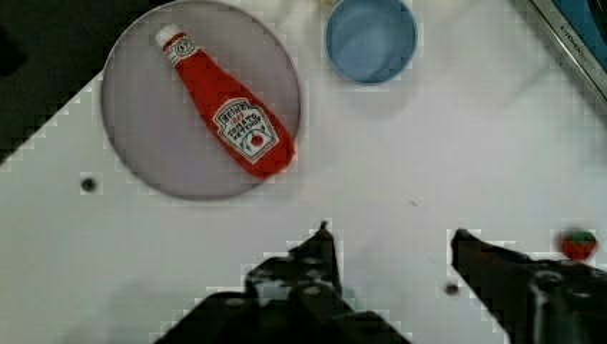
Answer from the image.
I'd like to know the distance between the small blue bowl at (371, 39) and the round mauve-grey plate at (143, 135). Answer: 30.7 centimetres
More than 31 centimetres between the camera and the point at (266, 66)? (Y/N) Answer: Y
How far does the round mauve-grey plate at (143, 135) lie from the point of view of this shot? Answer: 54.8 centimetres
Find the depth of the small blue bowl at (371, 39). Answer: 55.4 centimetres
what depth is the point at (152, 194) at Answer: 55.7 centimetres
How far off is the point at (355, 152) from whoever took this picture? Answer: 56.3 centimetres
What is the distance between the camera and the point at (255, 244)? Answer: 56.1 centimetres
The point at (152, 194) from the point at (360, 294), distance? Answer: 29.0 centimetres
